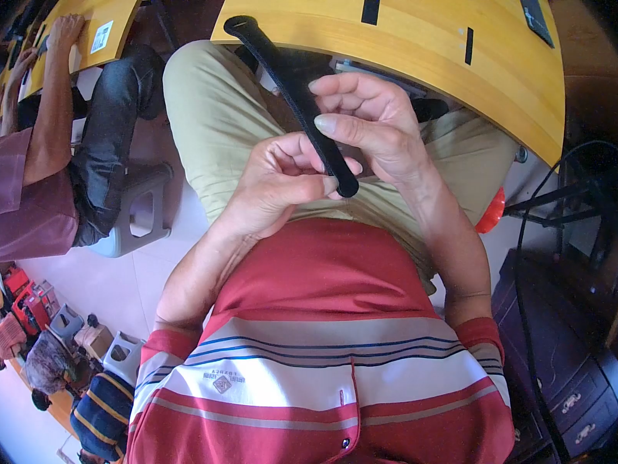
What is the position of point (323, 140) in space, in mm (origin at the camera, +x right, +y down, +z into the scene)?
(12, -77, 189)

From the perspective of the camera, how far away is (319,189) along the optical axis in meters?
0.19

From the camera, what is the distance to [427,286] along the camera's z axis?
0.35 metres

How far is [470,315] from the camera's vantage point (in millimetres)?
268

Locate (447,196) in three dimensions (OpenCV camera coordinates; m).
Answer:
(0.149, -0.039, 0.223)

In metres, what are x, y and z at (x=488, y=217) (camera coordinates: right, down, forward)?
(0.747, -0.065, 0.783)

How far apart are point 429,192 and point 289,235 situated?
0.18 meters

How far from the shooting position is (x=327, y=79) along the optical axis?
6.40 inches

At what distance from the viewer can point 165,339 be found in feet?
0.81

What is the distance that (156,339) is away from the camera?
246 millimetres

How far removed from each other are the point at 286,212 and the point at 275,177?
0.199 feet

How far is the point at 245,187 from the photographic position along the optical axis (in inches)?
8.45

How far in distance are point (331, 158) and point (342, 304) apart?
0.451 ft

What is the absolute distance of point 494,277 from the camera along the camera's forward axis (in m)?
0.94

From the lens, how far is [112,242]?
54.2 centimetres
